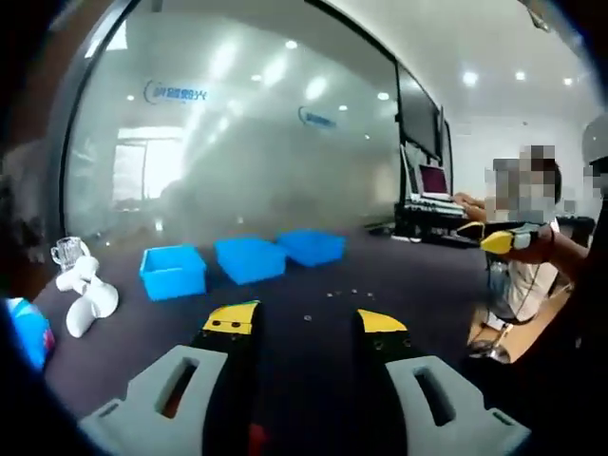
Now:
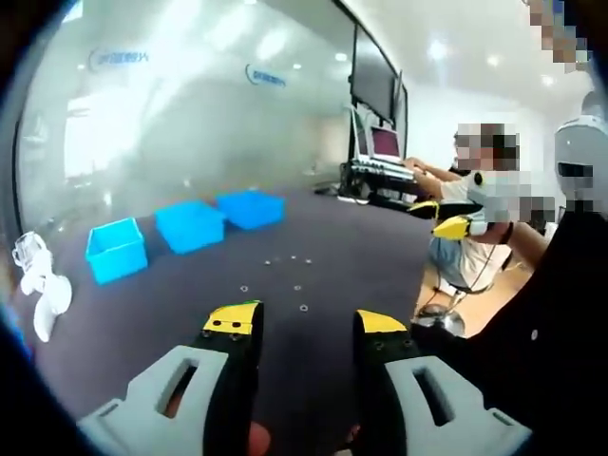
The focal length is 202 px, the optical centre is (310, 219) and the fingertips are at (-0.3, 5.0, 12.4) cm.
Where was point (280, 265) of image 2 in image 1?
[341, 297]
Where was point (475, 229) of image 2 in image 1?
[519, 243]
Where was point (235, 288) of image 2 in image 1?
[298, 317]
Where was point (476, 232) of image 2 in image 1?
[520, 246]
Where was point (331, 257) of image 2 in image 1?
[387, 291]
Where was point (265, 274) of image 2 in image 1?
[326, 305]
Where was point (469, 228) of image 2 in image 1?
[514, 242]
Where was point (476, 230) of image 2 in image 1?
[520, 244]
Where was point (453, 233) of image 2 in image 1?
[499, 246]
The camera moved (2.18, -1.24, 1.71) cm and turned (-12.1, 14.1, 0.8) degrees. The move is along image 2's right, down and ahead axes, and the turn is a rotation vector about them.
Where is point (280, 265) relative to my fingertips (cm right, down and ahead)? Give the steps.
Same point in image 1: (341, 297)
Lens distortion: too large to triangulate
Depth by eye ≈ 31.3 cm
Right of the camera = (x − centre x) × depth ÷ focal length = (280 − 310) × 31.3 ÷ 202 = -4.6 cm
Down from the camera = (y − centre y) × depth ÷ focal length = (265 − 219) × 31.3 ÷ 202 = 7.1 cm
Offset = (right, down, depth) − fingertips = (-4.6, 7.1, 31.3) − (-0.3, 5.0, 12.4) = (-4.3, 2.1, 18.9) cm
Would closing now pinch that exact spot? no
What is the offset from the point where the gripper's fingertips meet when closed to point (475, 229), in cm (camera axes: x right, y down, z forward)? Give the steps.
Same point in image 1: (519, 243)
Lens distortion: too large to triangulate
Depth by eye ≈ 21.3 cm
Right of the camera ≈ 23.2 cm
Down from the camera ≈ 1.3 cm
Offset = (right, down, depth) − fingertips = (23.2, 1.3, 21.3) − (-0.3, 5.0, 12.4) = (23.5, -3.7, 8.9) cm
Would closing now pinch that exact spot? no
